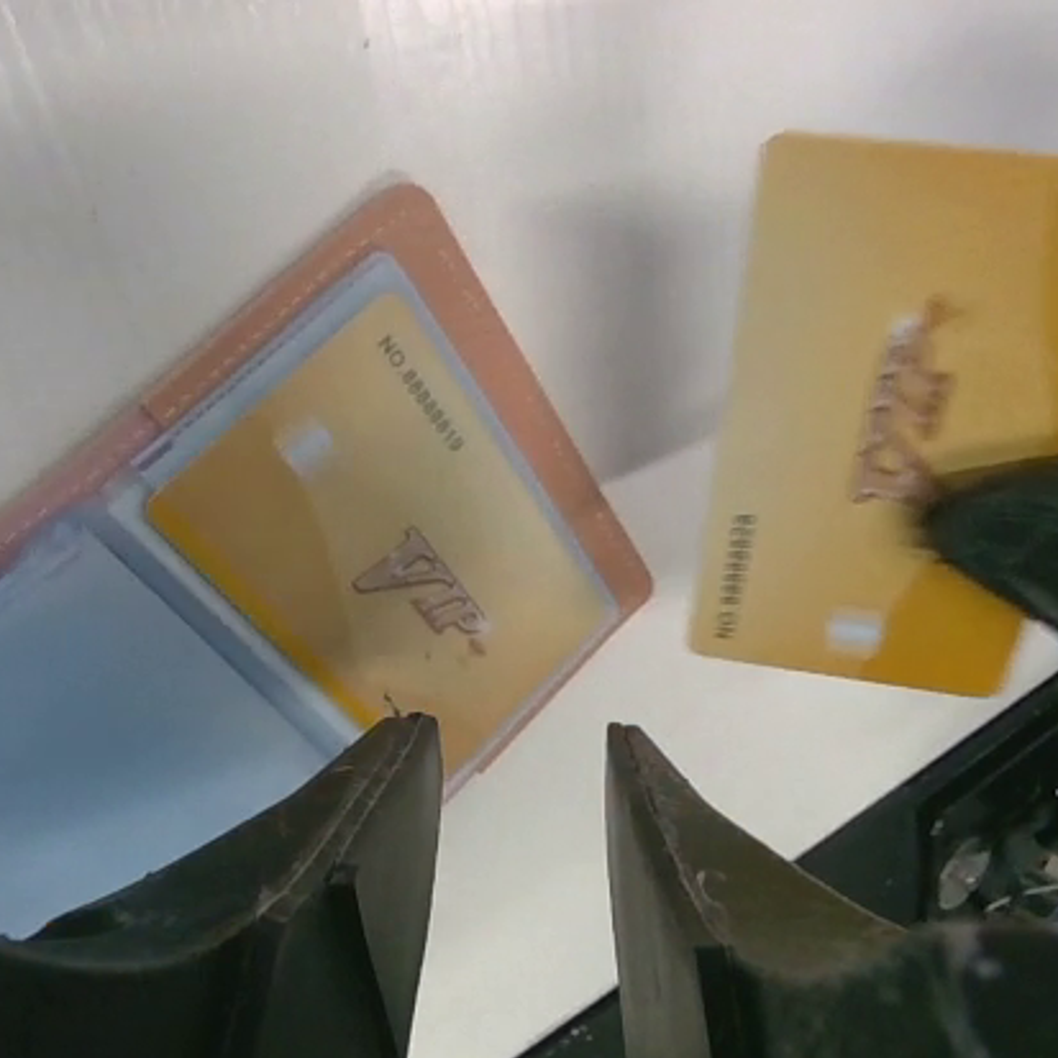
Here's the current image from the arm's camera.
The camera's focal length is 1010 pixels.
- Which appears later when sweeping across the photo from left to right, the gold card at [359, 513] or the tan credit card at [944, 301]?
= the tan credit card
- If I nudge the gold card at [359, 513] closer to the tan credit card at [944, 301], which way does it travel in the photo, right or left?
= right
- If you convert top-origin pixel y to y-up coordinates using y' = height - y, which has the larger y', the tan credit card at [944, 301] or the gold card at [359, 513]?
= the tan credit card
